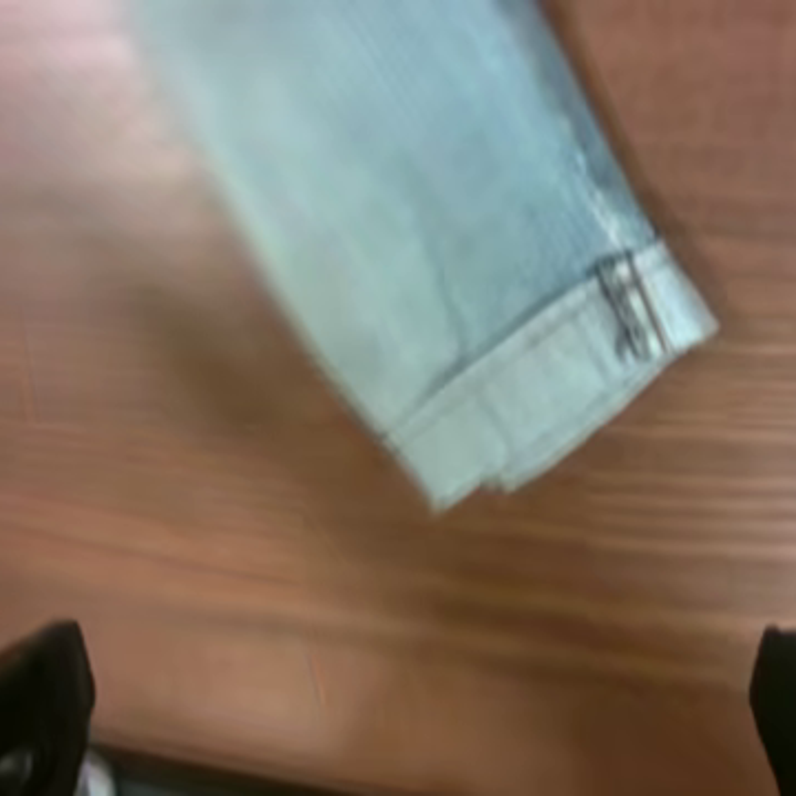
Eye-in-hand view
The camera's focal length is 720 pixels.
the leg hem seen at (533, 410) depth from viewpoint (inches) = 10.8
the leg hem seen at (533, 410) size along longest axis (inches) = 5.0
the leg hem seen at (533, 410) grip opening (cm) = 4.8
